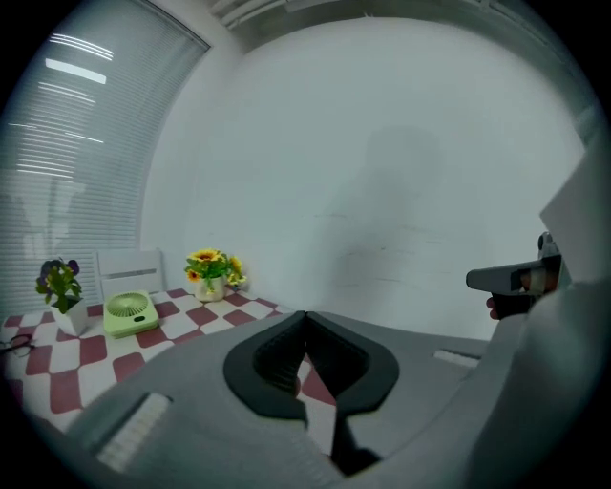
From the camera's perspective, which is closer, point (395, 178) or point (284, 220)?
point (395, 178)

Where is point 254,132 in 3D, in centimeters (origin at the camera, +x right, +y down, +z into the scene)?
(-22.6, -49.3, 51.8)

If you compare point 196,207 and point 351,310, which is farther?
point 196,207

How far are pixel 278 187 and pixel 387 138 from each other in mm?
383

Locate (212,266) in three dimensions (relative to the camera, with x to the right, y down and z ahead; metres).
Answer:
(-0.285, 0.069, 0.391)

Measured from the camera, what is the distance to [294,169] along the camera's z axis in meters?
0.450

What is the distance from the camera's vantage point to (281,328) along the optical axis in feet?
0.267

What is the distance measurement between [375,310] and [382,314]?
0.074 feet

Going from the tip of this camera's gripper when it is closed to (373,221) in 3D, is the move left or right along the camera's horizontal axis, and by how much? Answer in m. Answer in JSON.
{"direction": "right", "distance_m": 0.175}

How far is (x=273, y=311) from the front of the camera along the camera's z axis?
1.341 ft

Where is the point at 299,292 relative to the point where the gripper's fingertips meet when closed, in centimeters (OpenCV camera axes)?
(-3.0, 10.2, 33.8)

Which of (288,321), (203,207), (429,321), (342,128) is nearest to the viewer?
(288,321)

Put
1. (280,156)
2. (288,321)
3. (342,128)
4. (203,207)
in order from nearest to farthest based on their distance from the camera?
1. (288,321)
2. (342,128)
3. (280,156)
4. (203,207)

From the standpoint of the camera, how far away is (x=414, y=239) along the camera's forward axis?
0.325 meters

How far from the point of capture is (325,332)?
81 mm

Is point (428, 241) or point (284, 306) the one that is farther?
point (284, 306)

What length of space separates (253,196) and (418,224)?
1.797 ft

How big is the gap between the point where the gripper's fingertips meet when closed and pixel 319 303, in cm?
34.0

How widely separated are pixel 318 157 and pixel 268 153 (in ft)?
0.679

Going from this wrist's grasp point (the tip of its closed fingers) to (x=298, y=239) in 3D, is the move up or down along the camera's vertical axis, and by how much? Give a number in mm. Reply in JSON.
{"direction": "up", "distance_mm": 69}

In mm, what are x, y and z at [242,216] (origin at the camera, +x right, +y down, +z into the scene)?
(-248, -110, 534)

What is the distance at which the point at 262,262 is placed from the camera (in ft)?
1.646

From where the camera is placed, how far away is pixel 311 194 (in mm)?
429

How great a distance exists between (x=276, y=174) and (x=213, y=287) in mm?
429

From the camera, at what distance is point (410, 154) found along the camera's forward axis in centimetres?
31.7

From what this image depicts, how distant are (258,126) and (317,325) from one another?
744 mm

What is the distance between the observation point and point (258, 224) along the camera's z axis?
0.506 m
